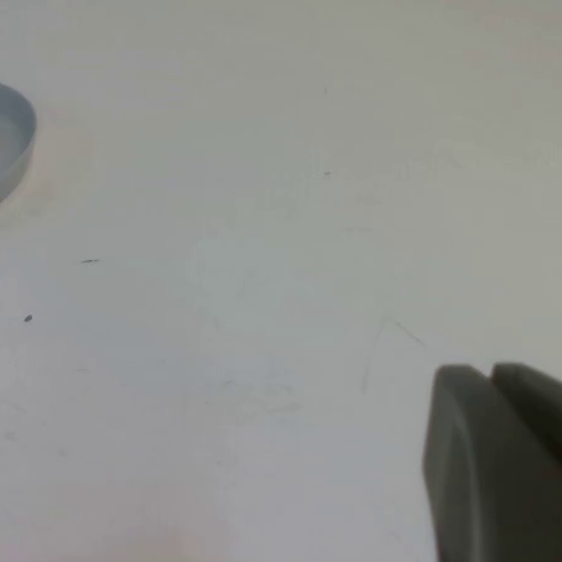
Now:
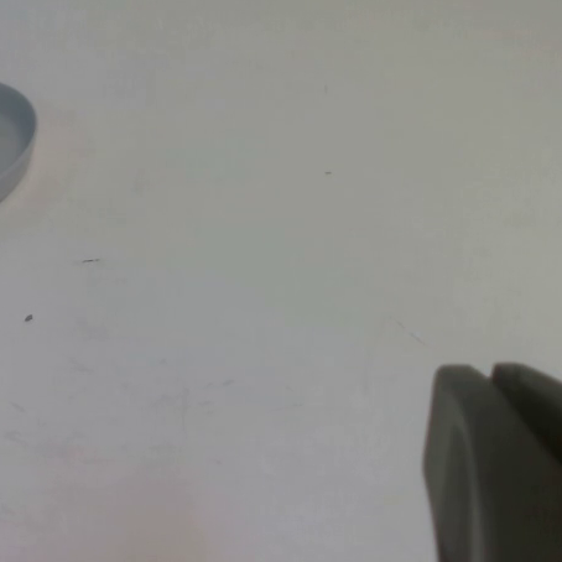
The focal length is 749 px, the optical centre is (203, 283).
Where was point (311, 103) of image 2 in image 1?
[309, 103]
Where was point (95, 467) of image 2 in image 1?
[94, 467]
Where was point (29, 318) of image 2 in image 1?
[28, 318]
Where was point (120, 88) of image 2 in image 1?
[119, 88]
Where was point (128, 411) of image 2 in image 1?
[127, 411]
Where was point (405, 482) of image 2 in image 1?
[402, 482]
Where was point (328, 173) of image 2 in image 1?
[326, 174]
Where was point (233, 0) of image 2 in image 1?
[231, 0]
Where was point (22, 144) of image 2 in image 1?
[21, 144]
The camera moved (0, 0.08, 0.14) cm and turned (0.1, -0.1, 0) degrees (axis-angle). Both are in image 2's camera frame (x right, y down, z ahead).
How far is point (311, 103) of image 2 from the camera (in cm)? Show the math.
Same point in image 1: (309, 103)
Lens distortion: small
With the camera's turn undone = (309, 103) rotated by (-0.1, 0.1, 0) degrees = (310, 104)
Shift in x = 310 − 311 = -1 px, too small to triangulate
Depth by eye ≈ 50.3 cm
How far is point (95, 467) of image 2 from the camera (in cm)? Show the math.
Same point in image 1: (94, 467)
Lens distortion: small
With the camera's turn undone = (94, 467) rotated by (-0.1, 0.1, 0) degrees = (95, 468)
Shift in y = 468 − 467 = 1 px, too small to triangulate
Depth by eye ≈ 28.5 cm
